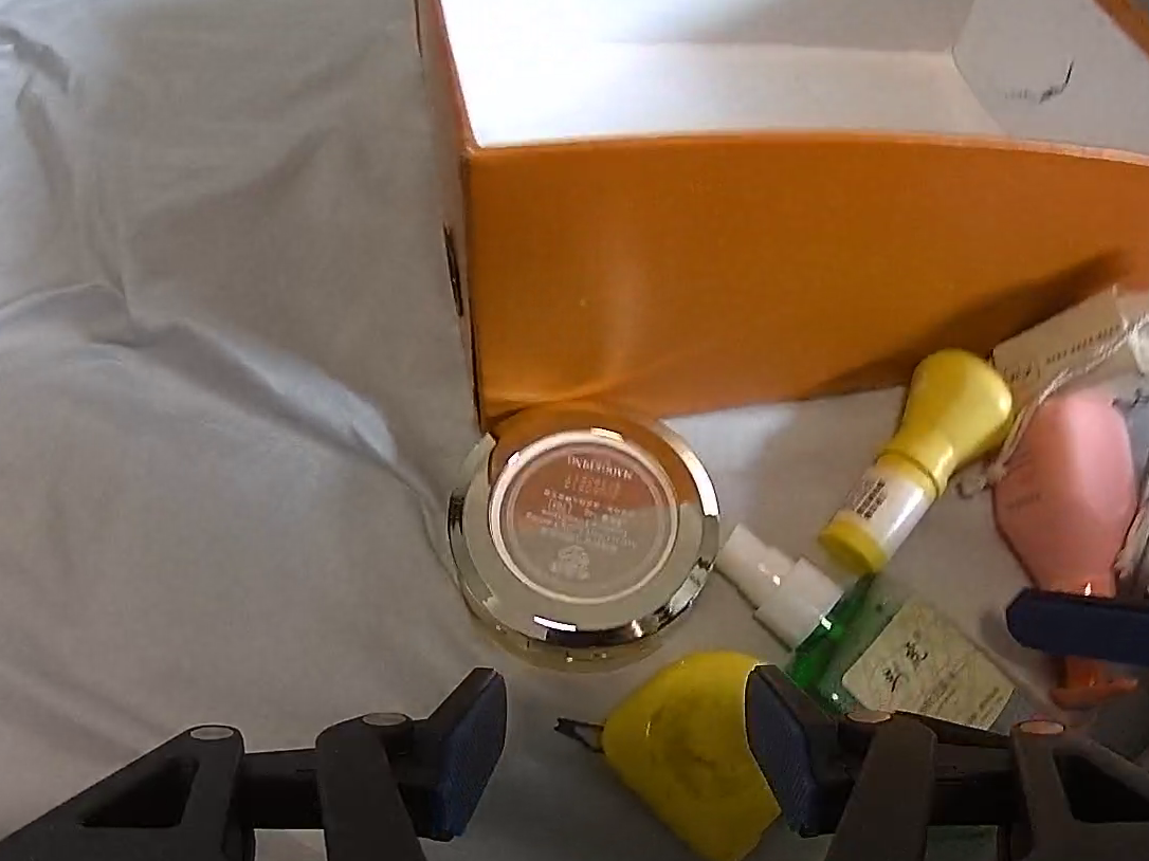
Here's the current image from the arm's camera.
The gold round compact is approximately 73 millimeters in width.
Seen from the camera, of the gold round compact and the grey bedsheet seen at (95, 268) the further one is the grey bedsheet.
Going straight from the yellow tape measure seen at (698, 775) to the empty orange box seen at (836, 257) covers 139 millimeters.
